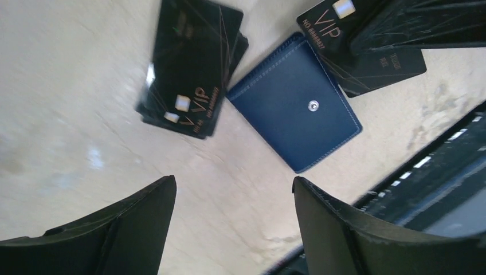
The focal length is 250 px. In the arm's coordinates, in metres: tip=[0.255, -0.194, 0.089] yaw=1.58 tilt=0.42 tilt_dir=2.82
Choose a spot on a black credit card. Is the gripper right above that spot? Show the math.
Black credit card: pixel (367, 71)
Spot straight below the gripper: (224, 129)
Error right in the image ≈ 0.097 m
Error up in the image ≈ 0.057 m
Image right, in the arm's axes = (cos(yaw), sin(yaw)) = (cos(1.58), sin(1.58)) = (-0.009, 1.000)
Image up, in the arm's axes = (-sin(yaw), cos(yaw)) = (-1.000, -0.009)
Move = error right × image right + error up × image up = 0.097 × (-0.009, 1.000) + 0.057 × (-1.000, -0.009) = (-0.058, 0.096) m
Target = tip + move = (0.255, -0.194) + (-0.058, 0.096) = (0.197, -0.098) m
Length of the move = √((-0.058)² + 0.096²) = 0.112 m
Lined up (within 0.02 m)? 0.112 ≥ 0.02, so no
